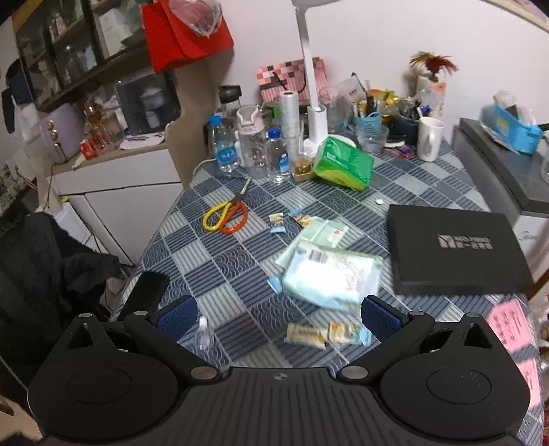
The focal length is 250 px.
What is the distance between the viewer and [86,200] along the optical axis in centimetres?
101.9

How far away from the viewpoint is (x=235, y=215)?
61.0cm

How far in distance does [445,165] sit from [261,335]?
717mm

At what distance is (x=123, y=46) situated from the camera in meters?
0.636

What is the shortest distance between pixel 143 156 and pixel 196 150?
20.4cm

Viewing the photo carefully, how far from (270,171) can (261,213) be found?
0.419 feet

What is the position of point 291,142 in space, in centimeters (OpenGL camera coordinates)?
(3.2, 25.3, -66.5)

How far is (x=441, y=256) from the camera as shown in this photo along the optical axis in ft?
1.337

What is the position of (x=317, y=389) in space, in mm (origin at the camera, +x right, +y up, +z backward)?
(9, -35, -51)

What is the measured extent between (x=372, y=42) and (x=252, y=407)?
1051 millimetres

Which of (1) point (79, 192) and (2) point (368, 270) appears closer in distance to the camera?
(2) point (368, 270)

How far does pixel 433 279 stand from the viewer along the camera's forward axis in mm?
380

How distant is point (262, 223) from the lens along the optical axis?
580mm

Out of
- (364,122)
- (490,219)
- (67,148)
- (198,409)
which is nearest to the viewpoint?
(198,409)

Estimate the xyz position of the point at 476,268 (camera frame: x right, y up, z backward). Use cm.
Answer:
(36.7, -6.1, -37.5)

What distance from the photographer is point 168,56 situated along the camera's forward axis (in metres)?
0.554

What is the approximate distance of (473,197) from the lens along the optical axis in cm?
55.3

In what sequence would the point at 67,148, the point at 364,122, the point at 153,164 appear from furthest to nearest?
the point at 67,148
the point at 153,164
the point at 364,122

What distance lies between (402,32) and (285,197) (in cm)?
77.7

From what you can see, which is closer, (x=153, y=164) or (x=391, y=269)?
(x=391, y=269)

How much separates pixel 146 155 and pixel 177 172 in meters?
0.134

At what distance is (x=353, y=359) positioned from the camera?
0.354 m

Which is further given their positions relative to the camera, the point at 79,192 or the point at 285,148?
the point at 79,192
